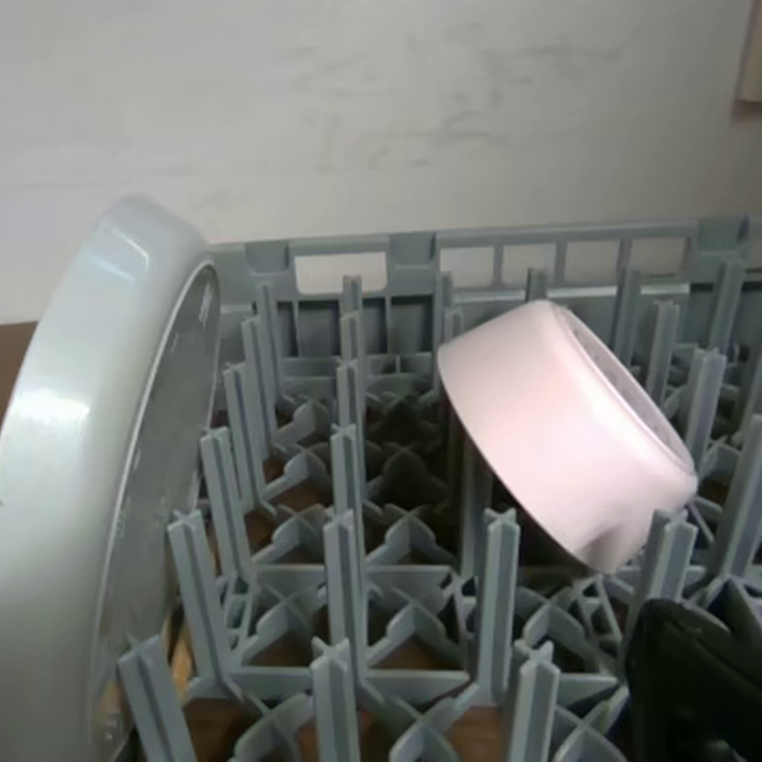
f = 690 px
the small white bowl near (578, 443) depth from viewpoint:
255 millimeters
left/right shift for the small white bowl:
Right by 107 millimeters
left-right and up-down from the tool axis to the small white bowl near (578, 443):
Right by 107 millimeters, down by 57 millimeters
